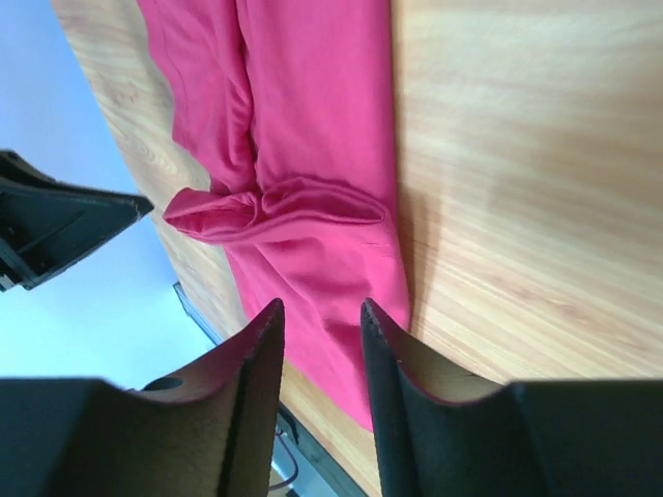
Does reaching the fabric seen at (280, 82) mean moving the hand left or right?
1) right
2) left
2
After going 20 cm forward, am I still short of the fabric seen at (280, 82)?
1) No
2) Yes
1
